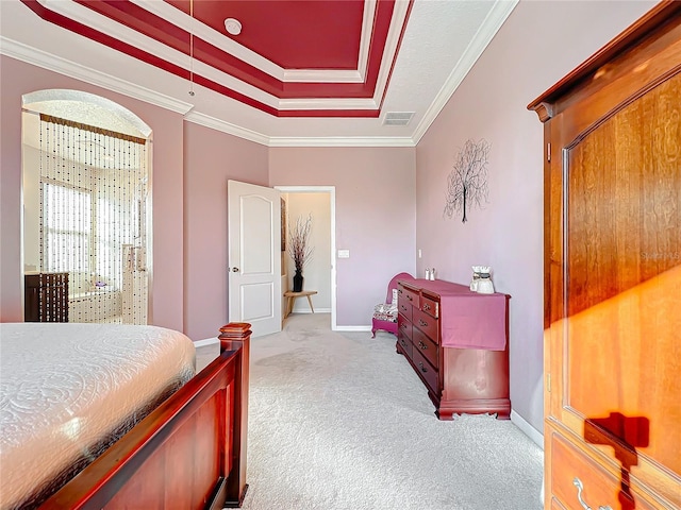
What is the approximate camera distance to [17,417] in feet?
1.96

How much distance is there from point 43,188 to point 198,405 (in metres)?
4.40

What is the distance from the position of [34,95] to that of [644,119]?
390cm

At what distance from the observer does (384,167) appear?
455 cm

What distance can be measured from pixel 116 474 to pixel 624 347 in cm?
111

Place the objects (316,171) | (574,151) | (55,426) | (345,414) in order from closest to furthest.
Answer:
(55,426), (574,151), (345,414), (316,171)

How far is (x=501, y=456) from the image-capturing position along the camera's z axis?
1707 millimetres

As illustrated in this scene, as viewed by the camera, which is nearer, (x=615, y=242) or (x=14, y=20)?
(x=615, y=242)

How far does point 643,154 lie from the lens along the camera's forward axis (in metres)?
0.66

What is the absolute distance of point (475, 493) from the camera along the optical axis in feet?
4.74

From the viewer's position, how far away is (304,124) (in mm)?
4070

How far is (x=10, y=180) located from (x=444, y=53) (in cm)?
363

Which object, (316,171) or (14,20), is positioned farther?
(316,171)

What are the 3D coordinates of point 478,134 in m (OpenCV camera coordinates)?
(1.14, -0.99, 2.49)

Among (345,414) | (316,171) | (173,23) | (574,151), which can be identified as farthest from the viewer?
(316,171)

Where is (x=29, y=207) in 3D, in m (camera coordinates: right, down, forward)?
(-4.02, -0.61, 3.91)

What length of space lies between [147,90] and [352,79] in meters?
2.17

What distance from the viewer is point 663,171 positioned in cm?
63

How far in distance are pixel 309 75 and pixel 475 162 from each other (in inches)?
82.4

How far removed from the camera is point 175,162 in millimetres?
3449

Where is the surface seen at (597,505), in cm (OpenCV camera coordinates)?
(63, 61, 74)

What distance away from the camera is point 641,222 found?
26.3 inches

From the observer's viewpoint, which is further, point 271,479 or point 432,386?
point 432,386
